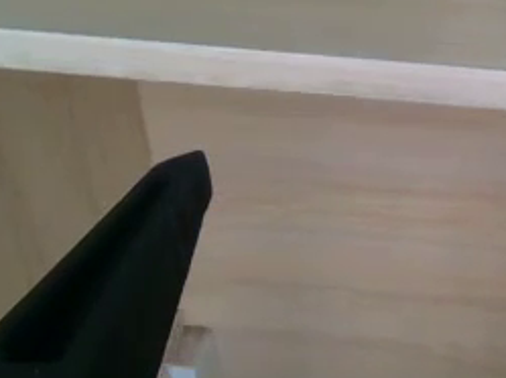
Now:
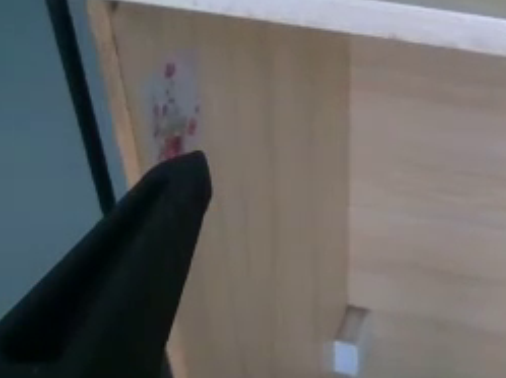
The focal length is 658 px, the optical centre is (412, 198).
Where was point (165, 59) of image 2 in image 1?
out of view
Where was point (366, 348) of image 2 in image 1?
[208, 368]
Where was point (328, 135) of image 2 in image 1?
[103, 154]
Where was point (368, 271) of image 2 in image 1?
[196, 287]
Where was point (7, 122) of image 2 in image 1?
out of view
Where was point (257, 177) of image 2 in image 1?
out of view
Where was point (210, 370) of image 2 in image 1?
out of view
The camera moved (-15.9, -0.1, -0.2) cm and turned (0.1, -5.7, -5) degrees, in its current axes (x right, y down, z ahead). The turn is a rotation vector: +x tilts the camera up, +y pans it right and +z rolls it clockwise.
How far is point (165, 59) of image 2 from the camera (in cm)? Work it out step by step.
Match in image 1: out of view, so can't triangulate
Depth by eye: about 38.3 cm
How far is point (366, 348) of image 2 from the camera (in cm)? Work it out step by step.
Match in image 1: (208, 368)
Lens distortion: small
With the camera's turn undone = (208, 368) rotated by (-0.1, 5.7, 5) degrees = (264, 350)
Disparity in x = 264 - 366 = -102 px
Pixels from centre = 264 - 412 = -148 px
Depth = (focal length * move right - pixels from centre * move ahead) / disparity = (658 * (-15.9) - (-148) * (-0.2)) / (-102) = (-10462.2 - 29.6) / (-102) = -10491.8 / (-102) = 102.9 cm
